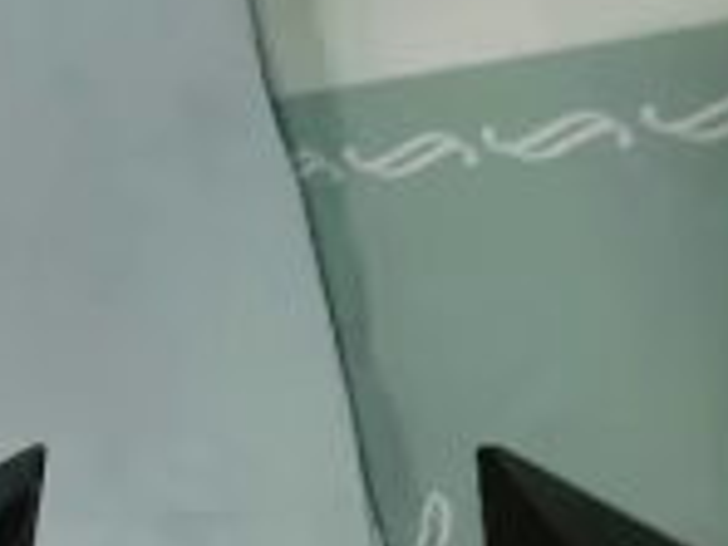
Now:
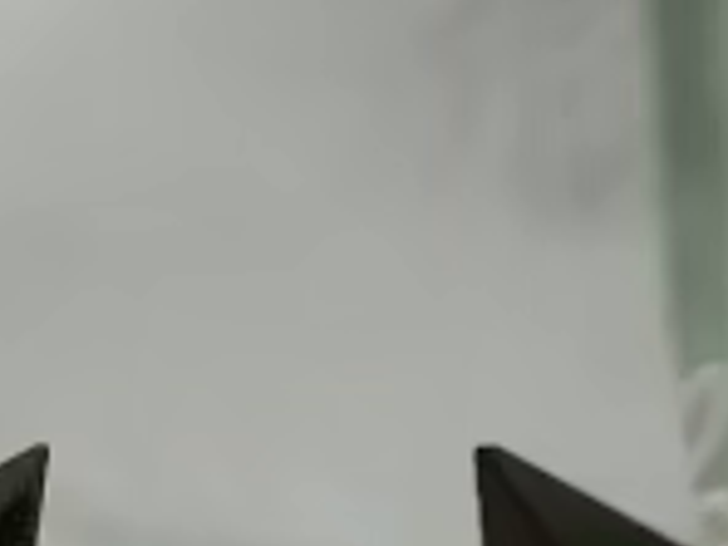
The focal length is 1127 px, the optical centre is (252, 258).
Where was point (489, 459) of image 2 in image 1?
on the gripper
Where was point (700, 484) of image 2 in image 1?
out of view
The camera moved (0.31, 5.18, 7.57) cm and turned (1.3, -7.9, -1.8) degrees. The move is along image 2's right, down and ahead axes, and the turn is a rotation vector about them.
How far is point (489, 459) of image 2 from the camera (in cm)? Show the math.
In image 1: it moves with the camera, so can't triangulate
Depth ≈ 19.0 cm
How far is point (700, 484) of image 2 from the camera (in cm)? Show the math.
In image 1: out of view, so can't triangulate
Depth ≈ 22.5 cm
